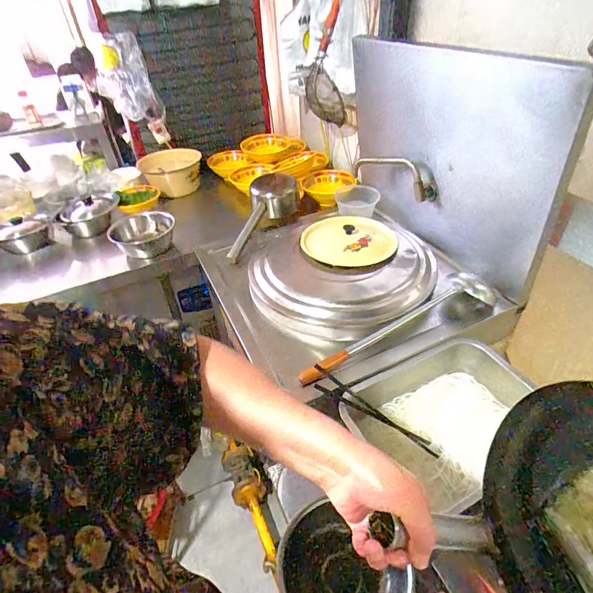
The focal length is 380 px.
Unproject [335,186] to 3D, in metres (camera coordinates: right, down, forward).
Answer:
(0.136, -0.389, 1.331)

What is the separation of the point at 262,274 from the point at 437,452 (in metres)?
0.583

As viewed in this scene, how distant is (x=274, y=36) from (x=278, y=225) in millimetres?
1421

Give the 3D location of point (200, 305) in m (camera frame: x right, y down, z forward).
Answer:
(-0.330, 0.030, 1.286)

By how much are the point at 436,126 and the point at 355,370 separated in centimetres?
63.0

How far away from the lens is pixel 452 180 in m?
1.006

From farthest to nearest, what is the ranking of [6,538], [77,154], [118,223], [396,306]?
[77,154] > [118,223] > [396,306] > [6,538]

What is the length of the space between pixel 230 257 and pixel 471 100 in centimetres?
70.9

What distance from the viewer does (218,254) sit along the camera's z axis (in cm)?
115.1

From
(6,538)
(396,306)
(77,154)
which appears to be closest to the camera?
(6,538)

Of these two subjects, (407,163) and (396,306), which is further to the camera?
(407,163)

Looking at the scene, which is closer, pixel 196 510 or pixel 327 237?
pixel 327 237

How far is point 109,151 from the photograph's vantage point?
1471 mm

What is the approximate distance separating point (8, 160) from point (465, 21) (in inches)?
67.95

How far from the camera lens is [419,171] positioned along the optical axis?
1006 millimetres

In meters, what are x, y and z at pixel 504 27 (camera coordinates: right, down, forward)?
(0.476, -0.616, 0.861)

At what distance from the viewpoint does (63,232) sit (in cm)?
123.1

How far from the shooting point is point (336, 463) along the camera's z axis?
35.3cm

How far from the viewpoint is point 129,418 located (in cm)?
30.7

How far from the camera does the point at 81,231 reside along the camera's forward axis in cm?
124.0

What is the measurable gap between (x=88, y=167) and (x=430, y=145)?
1307 mm

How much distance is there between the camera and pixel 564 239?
31.23 inches

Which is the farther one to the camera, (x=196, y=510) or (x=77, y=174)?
(x=77, y=174)
